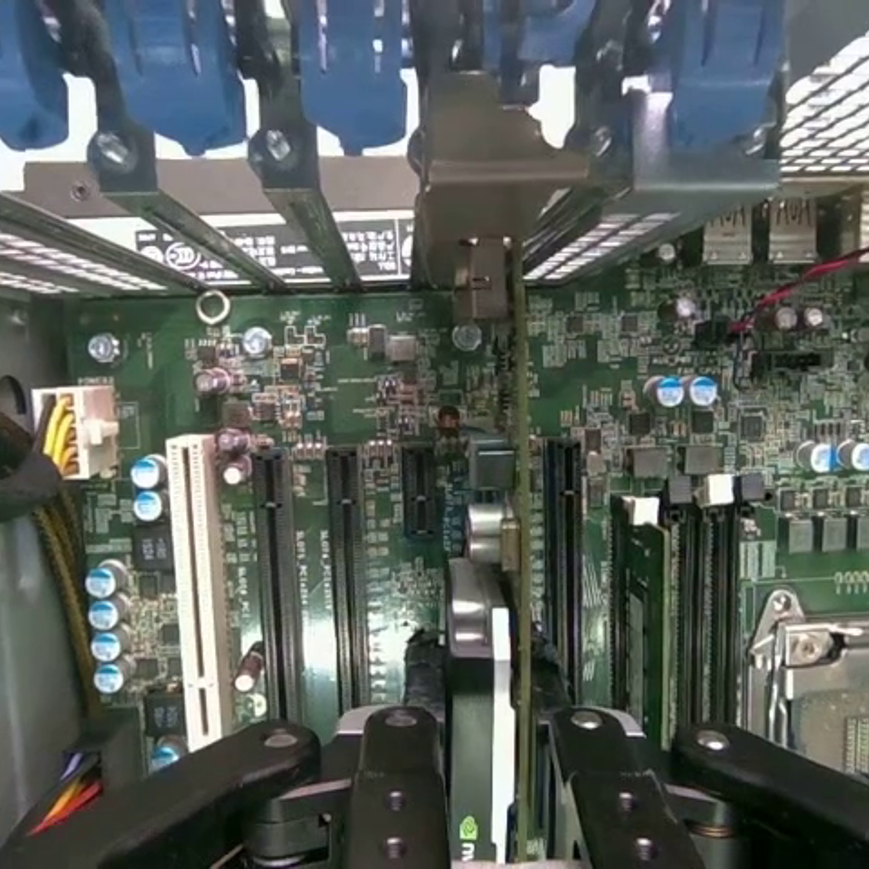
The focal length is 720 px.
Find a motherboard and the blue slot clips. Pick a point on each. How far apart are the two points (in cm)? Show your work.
Motherboard: pixel (339, 417), depth ≈ 20.3 cm
Blue slot clips: pixel (154, 71), depth ≈ 7.6 cm
Offset across the image ≈ 3.3 cm
Depth offset = 20.3 − 7.6 = 12.7 cm
Straight-line distance = √(offset across the image² + depth offset²) = √(3.3² + 12.7²) = 13.1 cm
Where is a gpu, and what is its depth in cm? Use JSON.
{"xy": [482, 672], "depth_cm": 13.5}
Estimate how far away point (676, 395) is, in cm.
20.2
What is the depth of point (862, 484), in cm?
21.3
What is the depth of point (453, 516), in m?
0.207
